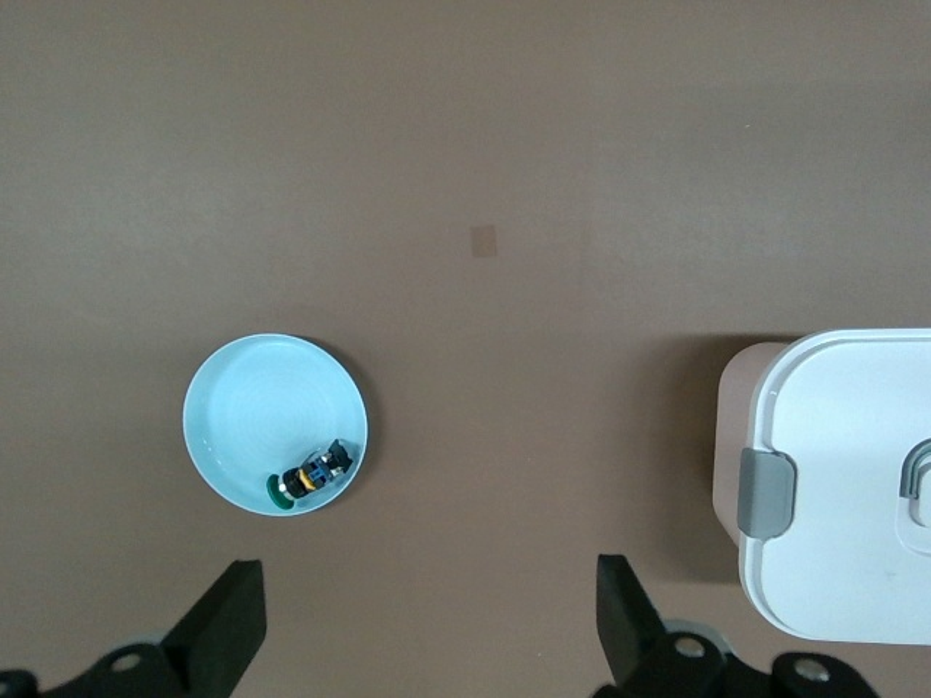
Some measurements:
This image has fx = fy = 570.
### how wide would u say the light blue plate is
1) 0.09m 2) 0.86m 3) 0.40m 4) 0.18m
4

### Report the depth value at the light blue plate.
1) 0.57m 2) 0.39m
1

